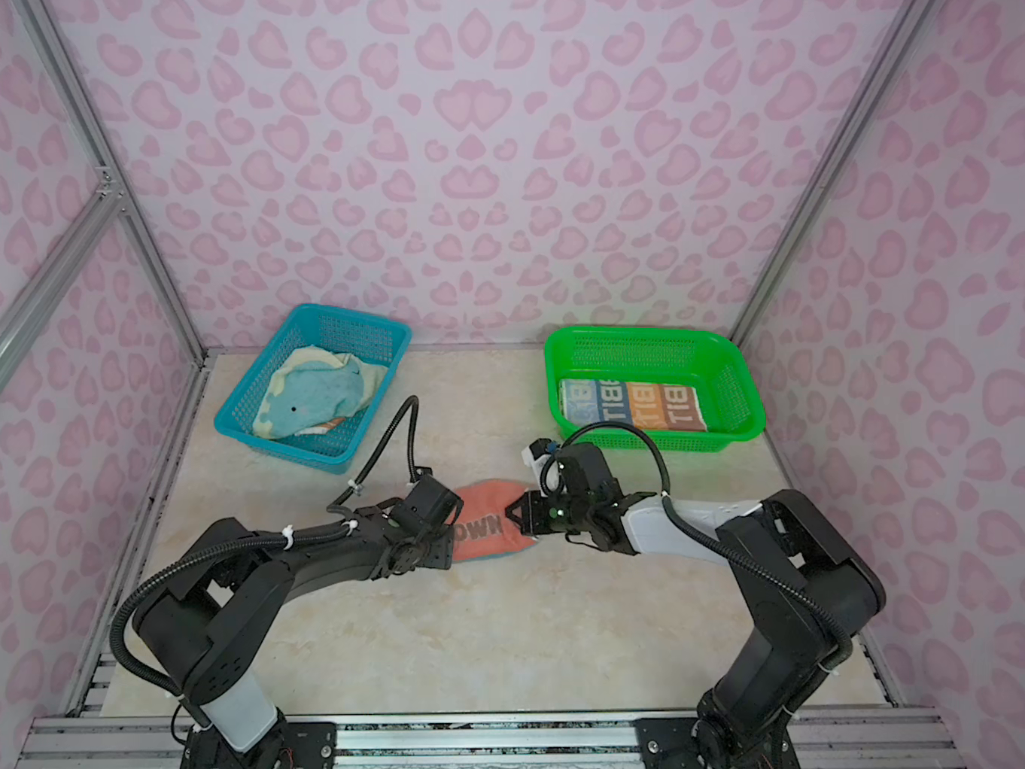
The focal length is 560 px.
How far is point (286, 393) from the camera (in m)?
1.10
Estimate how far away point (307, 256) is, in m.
1.09
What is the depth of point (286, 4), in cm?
79.0
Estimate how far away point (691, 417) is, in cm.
107.1
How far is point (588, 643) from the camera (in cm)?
84.5
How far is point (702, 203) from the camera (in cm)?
101.2
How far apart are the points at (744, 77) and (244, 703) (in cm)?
107.9
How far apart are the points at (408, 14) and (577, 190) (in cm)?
39.1
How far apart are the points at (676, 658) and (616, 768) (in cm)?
18.1
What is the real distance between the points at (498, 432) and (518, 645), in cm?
39.2
